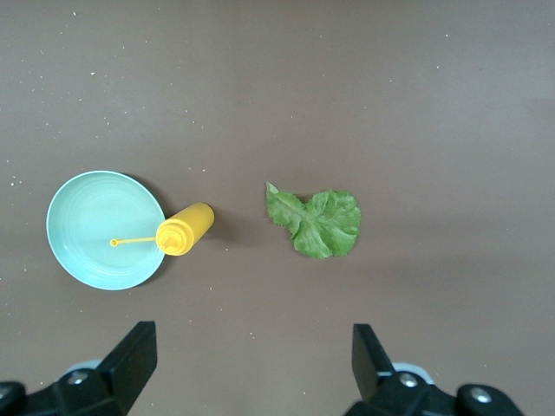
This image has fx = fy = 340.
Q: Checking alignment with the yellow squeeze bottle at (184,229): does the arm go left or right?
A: Left, as far as I can tell.
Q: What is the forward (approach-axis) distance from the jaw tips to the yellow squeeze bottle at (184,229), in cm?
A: That'd be 24.7 centimetres.
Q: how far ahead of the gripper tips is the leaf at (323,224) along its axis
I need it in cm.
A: 38.1 centimetres more.
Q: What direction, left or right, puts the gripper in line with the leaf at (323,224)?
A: right
